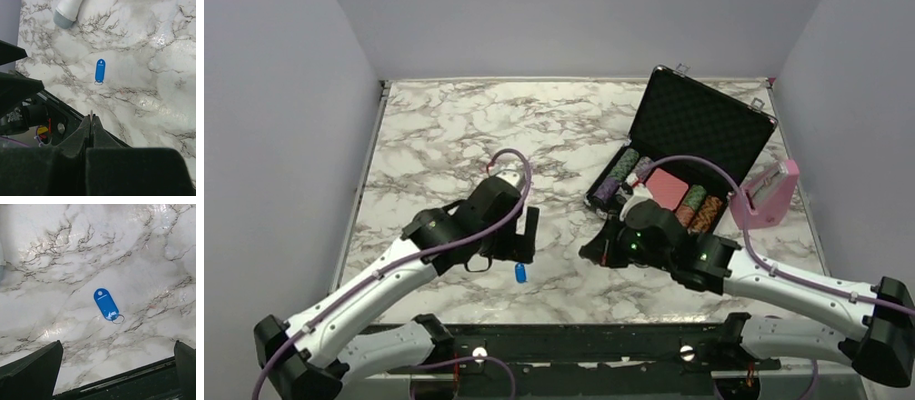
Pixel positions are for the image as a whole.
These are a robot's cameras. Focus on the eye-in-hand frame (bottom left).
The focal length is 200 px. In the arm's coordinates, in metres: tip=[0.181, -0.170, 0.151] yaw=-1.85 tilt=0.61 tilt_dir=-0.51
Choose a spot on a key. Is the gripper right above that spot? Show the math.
Key: pixel (105, 304)
Spot straight below the gripper: (106, 307)
Gap right in the picture ~ 0.000 m
Gap up in the picture ~ 0.005 m
Picture right, in the arm's axes = (cos(yaw), sin(yaw)) = (cos(-1.85), sin(-1.85)) = (-0.276, -0.961)
Picture up, in the arm's axes = (-sin(yaw), cos(yaw)) = (0.961, -0.276)
Move = gap right * picture right + gap up * picture up = 0.000 * (-0.276, -0.961) + 0.005 * (0.961, -0.276) = (0.005, -0.001) m
New position = tip + move = (0.181, -0.170) + (0.005, -0.001) = (0.186, -0.171) m
Distance to move = sqrt(0.005**2 + (-0.001)**2) = 0.005 m
Lined up (within 0.02 m)? 0.005 < 0.02, so yes
